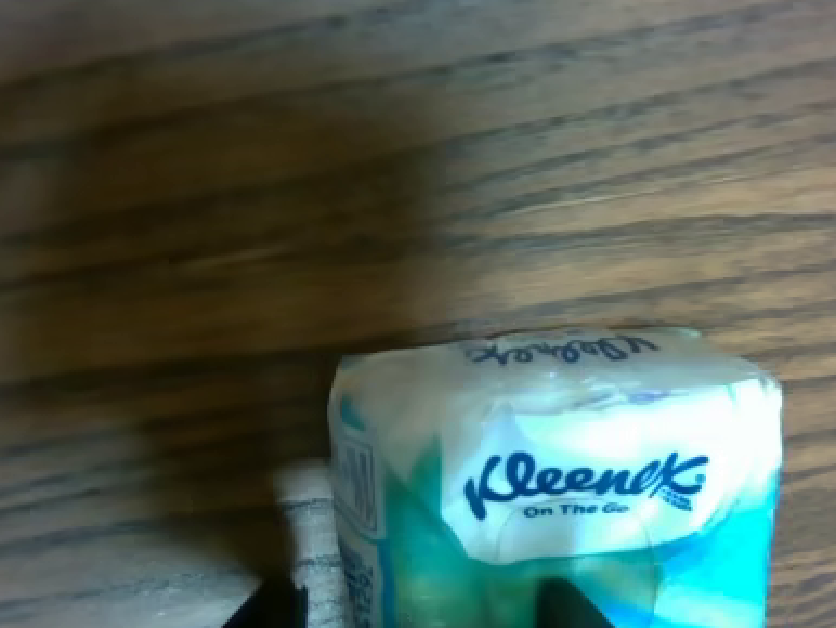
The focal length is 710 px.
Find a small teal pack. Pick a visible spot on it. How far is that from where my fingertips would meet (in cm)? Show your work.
Where the fingertips would meet: at (438, 616), depth ≈ 9.5 cm
Small teal pack: at (564, 455), depth ≈ 7.8 cm
Ahead = object depth − fingertip depth = 7.8 − 9.5 = -1.7 cm
Right of the fingertips ≈ 1.4 cm
Down from the fingertips ≈ -2.4 cm
Straight-line distance = √(ahead² + right² + down²) = √((-1.7)² + 1.4² + (-2.4)²) = 3.3 cm
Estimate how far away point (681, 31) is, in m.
0.087
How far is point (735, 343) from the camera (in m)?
0.104
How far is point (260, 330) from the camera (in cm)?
8.8
